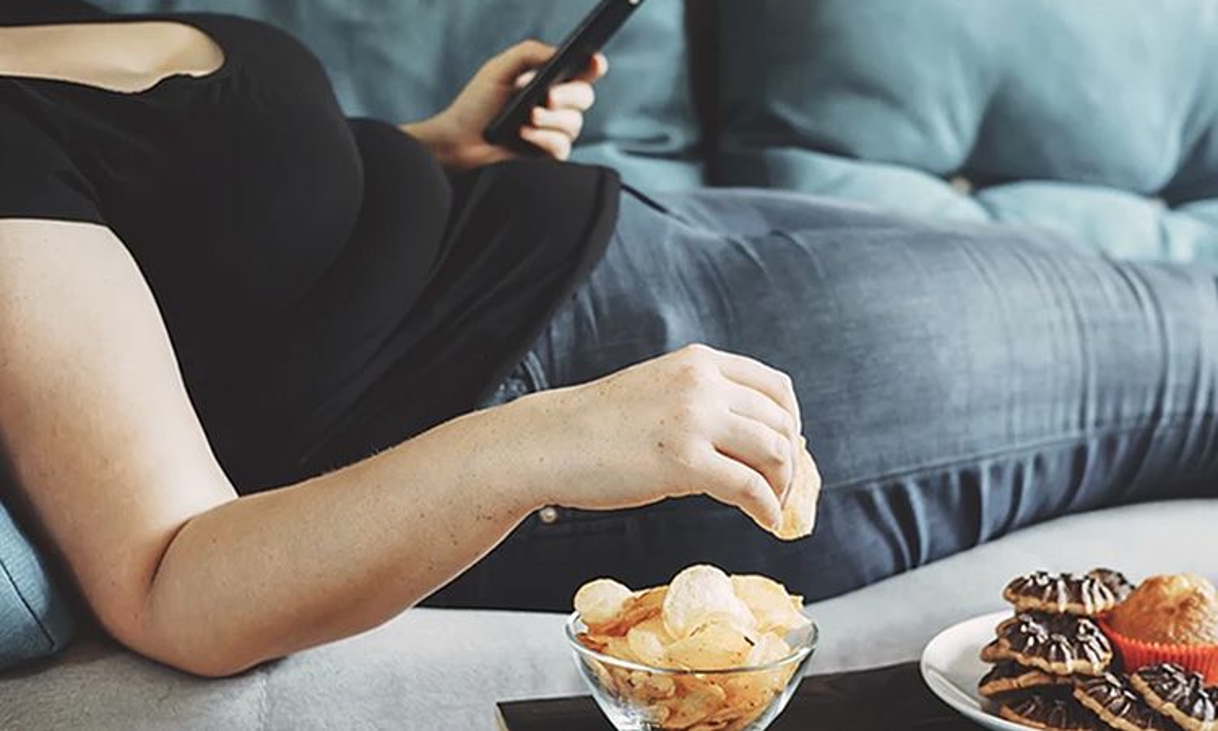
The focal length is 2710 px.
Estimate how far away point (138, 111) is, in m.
1.53
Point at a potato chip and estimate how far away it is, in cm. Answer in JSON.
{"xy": [801, 499], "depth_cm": 124.5}
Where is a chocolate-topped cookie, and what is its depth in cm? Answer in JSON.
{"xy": [1051, 644], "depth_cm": 129.2}
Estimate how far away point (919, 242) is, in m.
1.73
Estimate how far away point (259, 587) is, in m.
1.30
